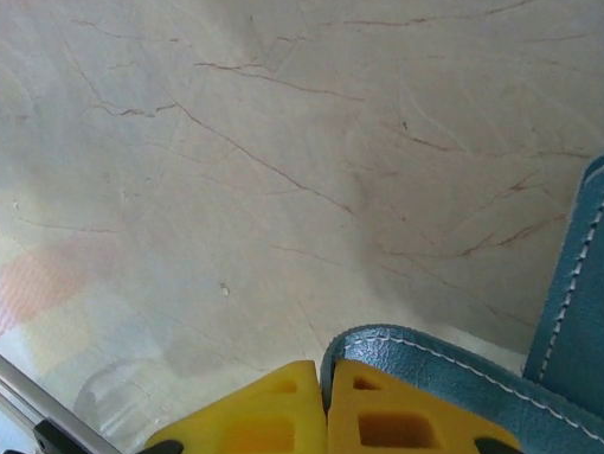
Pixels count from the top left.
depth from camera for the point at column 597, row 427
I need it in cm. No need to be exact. 7 cm
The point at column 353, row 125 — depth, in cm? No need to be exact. 10 cm
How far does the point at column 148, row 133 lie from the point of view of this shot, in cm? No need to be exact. 14 cm
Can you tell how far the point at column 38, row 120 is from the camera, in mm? 181 mm
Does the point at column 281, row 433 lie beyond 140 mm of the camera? no
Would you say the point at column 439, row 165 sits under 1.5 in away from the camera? no
